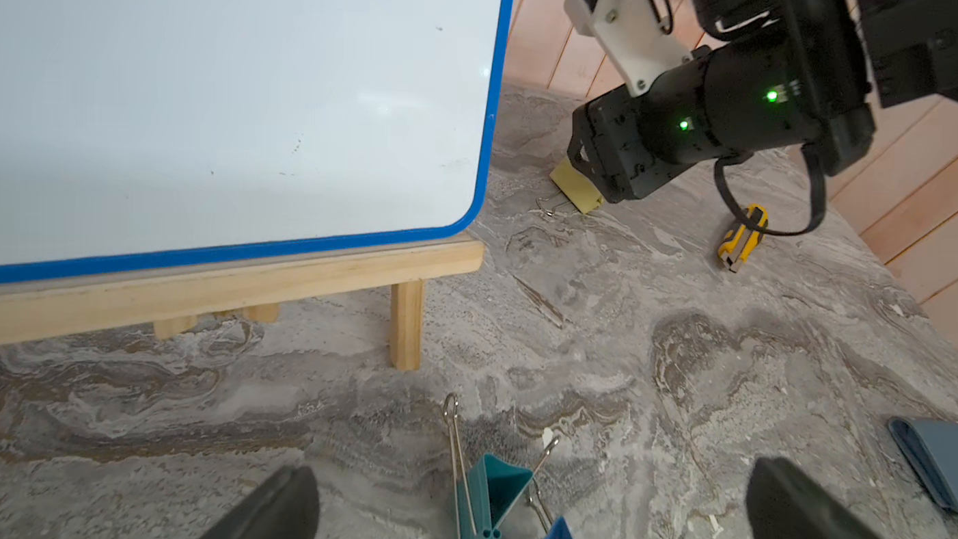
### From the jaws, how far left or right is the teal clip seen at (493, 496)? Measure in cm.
left: 1.8

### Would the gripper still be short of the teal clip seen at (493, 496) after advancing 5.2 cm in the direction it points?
yes

